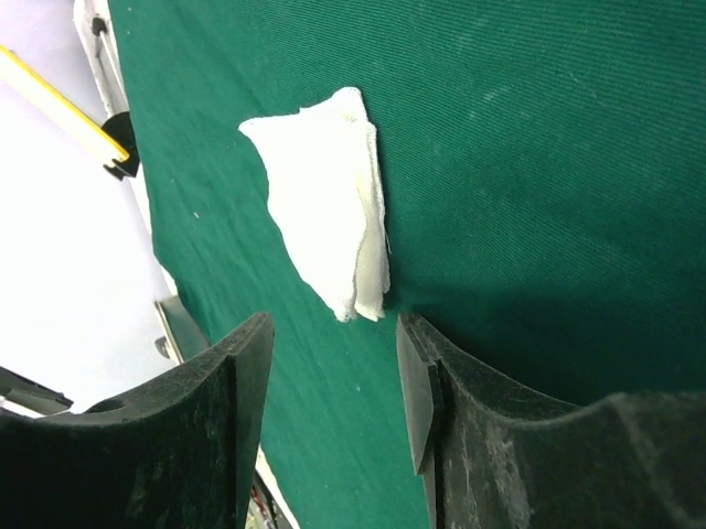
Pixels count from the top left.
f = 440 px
Query: Find the distance between the spot at pixel (249, 335) and the camera. I need it in m.
Result: 0.116
Query: Which one is closer to the lens, the spot at pixel (70, 454) or the spot at pixel (314, 499), in this image?
Result: spot at pixel (70, 454)
Query: The spot at pixel (70, 454) and the spot at pixel (554, 219): distance? I need it in m.
Result: 0.085
Query: Estimate depth: the spot at pixel (70, 212). I need it in m.
Result: 0.753
Query: Answer this for the image: the spot at pixel (182, 114) closer to the camera than the spot at pixel (665, 108)? (Y/N)
Result: N.
